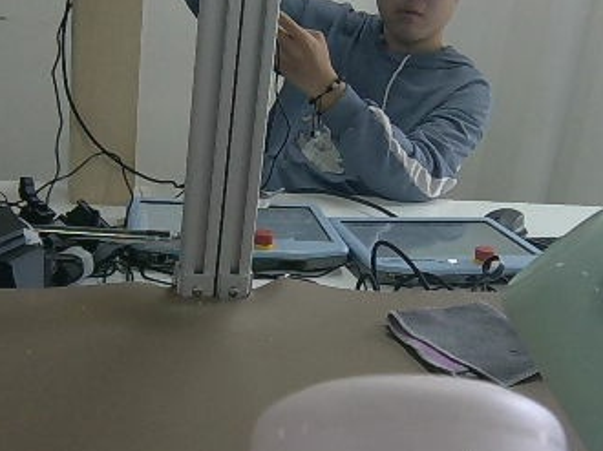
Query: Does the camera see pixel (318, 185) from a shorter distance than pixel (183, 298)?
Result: no
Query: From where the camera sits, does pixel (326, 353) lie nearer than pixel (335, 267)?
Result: yes
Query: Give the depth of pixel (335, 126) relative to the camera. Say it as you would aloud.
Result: one hundred forty-eight centimetres
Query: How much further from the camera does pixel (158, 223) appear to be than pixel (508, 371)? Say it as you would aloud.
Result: fifty centimetres
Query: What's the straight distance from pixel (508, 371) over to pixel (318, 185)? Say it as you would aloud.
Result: one hundred four centimetres
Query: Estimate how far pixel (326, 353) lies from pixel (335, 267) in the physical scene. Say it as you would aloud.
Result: forty-eight centimetres
